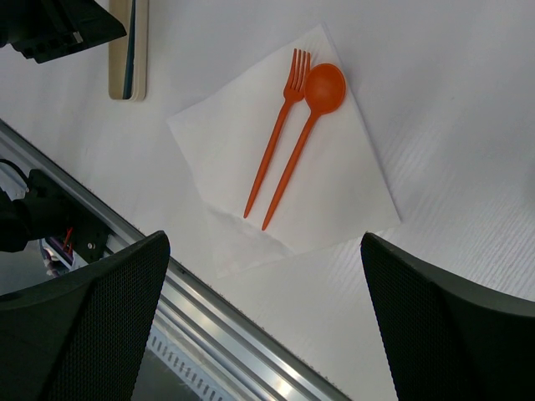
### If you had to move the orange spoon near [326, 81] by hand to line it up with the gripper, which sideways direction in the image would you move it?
Left

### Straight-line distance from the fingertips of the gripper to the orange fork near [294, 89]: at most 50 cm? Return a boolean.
True

